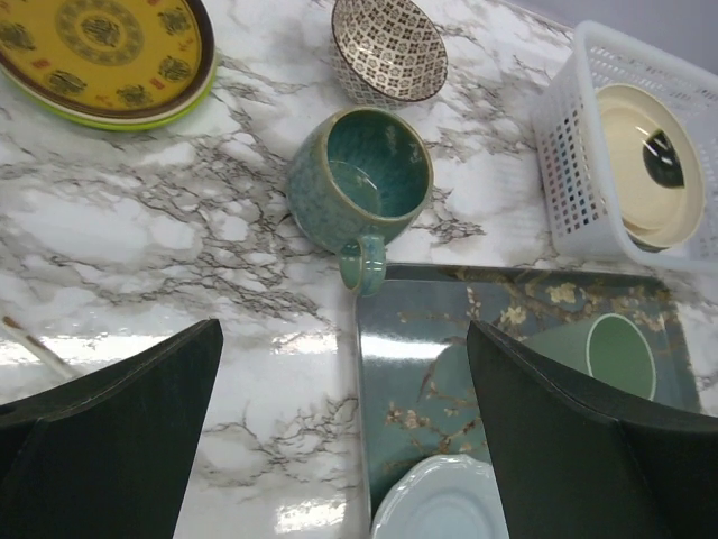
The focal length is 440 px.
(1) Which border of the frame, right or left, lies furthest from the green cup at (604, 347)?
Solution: left
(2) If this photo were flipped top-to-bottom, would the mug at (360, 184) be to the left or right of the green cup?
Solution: left
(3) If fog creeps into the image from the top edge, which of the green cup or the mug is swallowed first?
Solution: the mug
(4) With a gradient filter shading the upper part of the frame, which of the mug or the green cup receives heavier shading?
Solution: the mug
